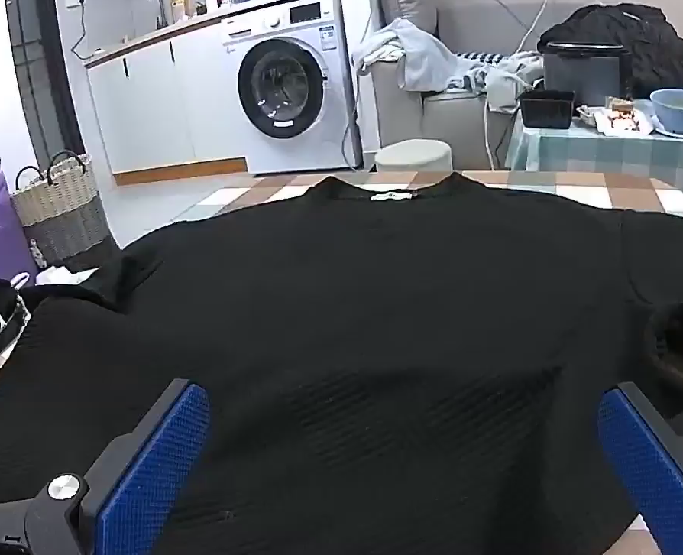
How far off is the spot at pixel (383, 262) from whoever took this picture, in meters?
~0.422 m
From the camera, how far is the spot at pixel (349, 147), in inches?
~89.3 in
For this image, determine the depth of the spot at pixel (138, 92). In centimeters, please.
~266.7 cm
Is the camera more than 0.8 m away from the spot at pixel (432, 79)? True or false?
True
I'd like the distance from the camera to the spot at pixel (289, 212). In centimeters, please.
~56.1 cm
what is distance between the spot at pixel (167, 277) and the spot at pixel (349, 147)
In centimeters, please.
~193.1 cm
